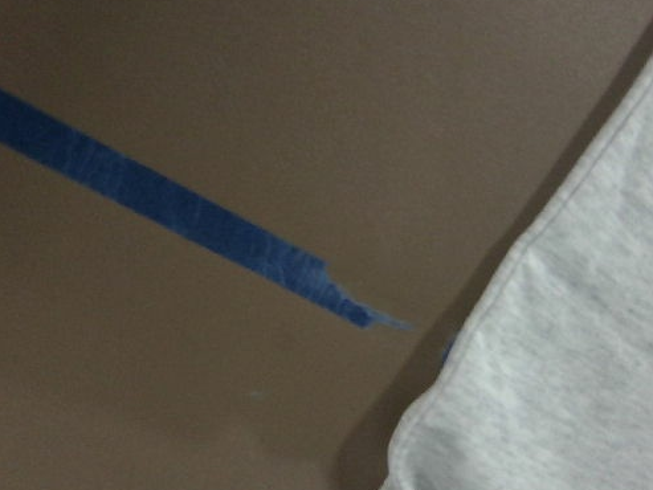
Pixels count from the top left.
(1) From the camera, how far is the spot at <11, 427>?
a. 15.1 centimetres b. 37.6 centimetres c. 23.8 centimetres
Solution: a
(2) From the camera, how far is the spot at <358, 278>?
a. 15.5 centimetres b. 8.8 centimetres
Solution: a
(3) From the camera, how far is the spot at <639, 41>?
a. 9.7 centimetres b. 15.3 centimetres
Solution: b
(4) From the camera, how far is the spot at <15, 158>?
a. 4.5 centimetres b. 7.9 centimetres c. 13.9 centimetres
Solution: c
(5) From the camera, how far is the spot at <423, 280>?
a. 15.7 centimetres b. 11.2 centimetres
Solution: a
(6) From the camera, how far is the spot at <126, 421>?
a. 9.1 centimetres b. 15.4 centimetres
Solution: b
